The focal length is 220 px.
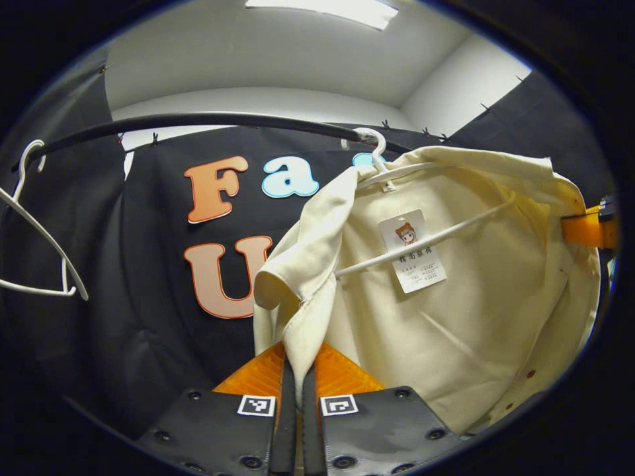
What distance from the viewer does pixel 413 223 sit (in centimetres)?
21.3

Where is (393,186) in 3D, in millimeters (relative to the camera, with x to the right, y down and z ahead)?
(91, -70, 235)

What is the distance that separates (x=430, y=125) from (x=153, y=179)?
7.788 feet

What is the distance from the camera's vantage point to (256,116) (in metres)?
0.179

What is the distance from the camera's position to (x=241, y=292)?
633mm

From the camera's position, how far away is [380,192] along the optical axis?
23.6 cm

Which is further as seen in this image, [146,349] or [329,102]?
[329,102]

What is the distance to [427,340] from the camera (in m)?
0.177

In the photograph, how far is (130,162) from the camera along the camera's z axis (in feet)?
2.310

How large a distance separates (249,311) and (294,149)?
2.509 feet

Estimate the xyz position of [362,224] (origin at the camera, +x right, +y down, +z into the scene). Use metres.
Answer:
(0.049, -0.017, 0.225)

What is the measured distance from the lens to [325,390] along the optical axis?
7.3cm

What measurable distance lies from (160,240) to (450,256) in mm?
876

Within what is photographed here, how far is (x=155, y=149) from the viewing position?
0.751 metres

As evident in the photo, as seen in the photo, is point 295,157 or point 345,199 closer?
point 345,199

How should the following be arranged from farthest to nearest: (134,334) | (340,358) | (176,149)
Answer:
(176,149)
(134,334)
(340,358)

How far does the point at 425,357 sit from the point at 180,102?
2.018 m

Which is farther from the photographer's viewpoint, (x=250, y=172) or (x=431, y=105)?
(x=431, y=105)

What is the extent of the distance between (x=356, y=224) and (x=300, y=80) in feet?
6.778

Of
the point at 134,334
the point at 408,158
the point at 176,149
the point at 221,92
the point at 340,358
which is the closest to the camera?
the point at 340,358

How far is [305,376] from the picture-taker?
0.285ft

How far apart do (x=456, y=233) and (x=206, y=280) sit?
0.694m

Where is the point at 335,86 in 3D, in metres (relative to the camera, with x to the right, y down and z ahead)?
(0.224, -1.701, 1.577)
